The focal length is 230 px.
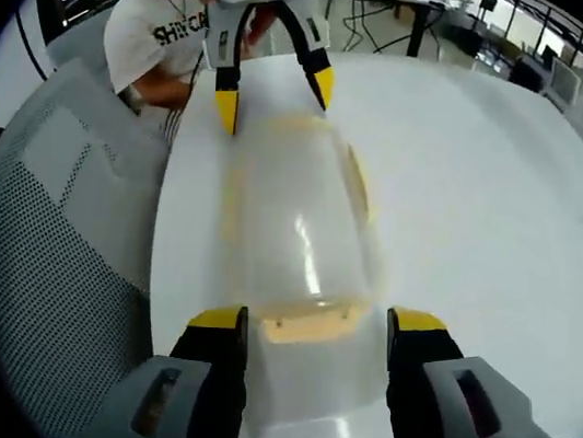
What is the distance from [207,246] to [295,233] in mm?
72

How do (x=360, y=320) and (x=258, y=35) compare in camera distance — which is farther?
(x=258, y=35)

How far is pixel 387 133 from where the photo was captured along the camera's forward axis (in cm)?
23.2

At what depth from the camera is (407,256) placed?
16.3 centimetres

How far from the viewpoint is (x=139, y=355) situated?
0.488ft

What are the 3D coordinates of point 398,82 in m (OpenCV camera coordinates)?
(0.168, -0.218, 0.295)

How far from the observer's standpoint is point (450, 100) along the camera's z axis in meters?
0.276

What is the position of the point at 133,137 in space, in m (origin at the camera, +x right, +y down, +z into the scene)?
(-0.174, -0.085, 0.198)

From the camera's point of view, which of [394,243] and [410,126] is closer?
[394,243]

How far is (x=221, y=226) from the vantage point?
0.611 feet

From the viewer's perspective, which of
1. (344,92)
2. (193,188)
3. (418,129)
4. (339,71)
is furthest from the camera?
(339,71)

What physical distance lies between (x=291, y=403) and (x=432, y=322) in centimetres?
10.6

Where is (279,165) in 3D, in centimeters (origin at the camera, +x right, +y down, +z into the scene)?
(-1.2, -5.0, 21.4)

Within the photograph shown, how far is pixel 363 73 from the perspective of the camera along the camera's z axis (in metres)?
0.307

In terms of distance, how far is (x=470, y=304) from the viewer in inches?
5.36

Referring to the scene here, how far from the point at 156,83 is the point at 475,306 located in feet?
2.418

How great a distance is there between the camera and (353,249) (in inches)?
6.68

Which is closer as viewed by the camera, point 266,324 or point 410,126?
point 266,324

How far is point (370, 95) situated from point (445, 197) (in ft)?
0.581

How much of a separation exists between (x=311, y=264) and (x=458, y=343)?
0.441ft

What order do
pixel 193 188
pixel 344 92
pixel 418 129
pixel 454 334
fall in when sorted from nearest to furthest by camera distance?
pixel 454 334 < pixel 193 188 < pixel 418 129 < pixel 344 92

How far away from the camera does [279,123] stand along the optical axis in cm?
24.6

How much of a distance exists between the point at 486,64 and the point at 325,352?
197.27 inches
